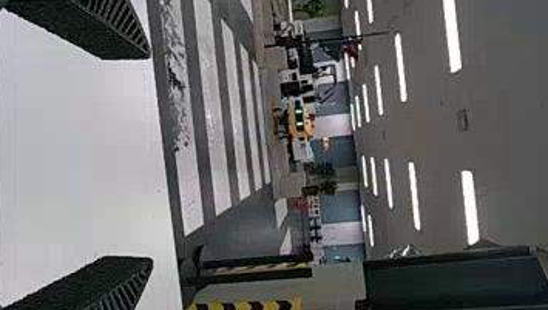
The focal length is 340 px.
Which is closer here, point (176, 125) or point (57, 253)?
point (57, 253)

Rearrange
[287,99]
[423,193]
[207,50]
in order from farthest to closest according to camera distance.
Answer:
[287,99], [423,193], [207,50]

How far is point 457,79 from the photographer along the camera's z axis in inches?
152.18

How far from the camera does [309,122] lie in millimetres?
7274

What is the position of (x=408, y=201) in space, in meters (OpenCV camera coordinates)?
(2.688, 0.927, 6.668)

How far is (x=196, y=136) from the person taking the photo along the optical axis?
2852 millimetres

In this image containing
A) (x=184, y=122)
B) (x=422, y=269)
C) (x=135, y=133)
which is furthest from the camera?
(x=184, y=122)

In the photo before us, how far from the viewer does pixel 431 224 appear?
17.459 ft

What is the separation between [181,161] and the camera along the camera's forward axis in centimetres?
249.2

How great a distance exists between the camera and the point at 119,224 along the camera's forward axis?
46.7 cm

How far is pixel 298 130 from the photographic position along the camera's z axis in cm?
707.8

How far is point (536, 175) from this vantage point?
2.61 metres

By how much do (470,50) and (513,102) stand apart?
0.93 metres

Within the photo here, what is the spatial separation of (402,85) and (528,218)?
151.31 inches

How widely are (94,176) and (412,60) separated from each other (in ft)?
19.30

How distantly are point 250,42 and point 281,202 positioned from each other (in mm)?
3469

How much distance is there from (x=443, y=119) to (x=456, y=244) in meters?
1.66

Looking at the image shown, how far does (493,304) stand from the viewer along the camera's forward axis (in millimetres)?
1339

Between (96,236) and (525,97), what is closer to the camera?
(96,236)

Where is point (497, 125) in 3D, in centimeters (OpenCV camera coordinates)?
(209.8, -27.6, 310.0)

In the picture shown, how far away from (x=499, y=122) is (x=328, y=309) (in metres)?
2.35

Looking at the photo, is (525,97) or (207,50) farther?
(207,50)

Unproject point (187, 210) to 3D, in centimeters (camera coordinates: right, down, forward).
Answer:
(-64.5, 41.5, 250.8)
